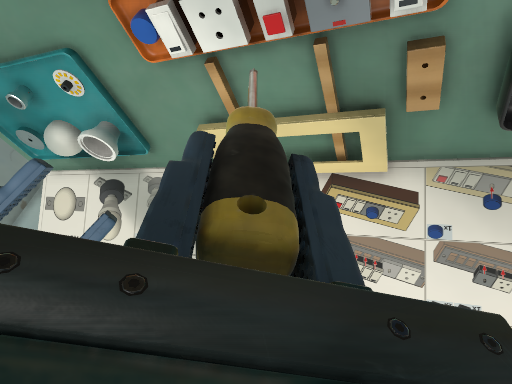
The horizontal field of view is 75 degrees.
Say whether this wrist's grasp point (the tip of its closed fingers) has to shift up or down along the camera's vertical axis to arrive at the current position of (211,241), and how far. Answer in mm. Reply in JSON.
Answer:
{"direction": "down", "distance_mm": 27}

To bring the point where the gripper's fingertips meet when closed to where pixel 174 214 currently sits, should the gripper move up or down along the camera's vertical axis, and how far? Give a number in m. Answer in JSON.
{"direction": "down", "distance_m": 0.020}

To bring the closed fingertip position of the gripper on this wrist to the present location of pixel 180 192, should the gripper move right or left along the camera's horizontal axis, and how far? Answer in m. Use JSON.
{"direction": "left", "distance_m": 0.020}

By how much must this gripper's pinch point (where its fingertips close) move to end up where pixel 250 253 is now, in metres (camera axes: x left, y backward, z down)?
(-0.002, 0.059, 0.030)

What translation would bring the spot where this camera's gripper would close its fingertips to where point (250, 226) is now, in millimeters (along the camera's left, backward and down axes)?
(-2, 59, 23)

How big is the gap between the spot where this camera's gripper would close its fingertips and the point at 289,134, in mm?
258

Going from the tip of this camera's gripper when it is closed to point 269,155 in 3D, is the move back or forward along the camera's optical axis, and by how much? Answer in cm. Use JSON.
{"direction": "back", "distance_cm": 2.6}

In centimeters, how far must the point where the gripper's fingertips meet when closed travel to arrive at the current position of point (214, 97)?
28.6

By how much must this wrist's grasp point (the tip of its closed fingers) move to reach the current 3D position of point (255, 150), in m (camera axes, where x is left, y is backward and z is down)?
(-0.003, 0.026, -0.002)

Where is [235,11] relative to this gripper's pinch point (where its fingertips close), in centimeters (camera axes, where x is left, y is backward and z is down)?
(1.4, -12.9, -13.8)

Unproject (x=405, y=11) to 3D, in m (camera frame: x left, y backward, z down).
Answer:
(-0.111, -0.249, -0.134)

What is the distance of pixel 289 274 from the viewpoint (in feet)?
0.343

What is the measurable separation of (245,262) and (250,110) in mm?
92

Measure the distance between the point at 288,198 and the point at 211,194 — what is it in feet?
0.082

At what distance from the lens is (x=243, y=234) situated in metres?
0.092

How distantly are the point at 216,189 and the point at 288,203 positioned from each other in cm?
2.3

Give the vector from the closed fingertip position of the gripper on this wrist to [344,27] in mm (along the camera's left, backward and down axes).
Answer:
(-81, -141, -130)

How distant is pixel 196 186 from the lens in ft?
0.357

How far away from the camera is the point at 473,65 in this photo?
30.6cm

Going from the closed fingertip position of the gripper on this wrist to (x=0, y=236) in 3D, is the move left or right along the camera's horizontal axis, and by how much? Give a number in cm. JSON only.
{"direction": "left", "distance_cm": 4.1}
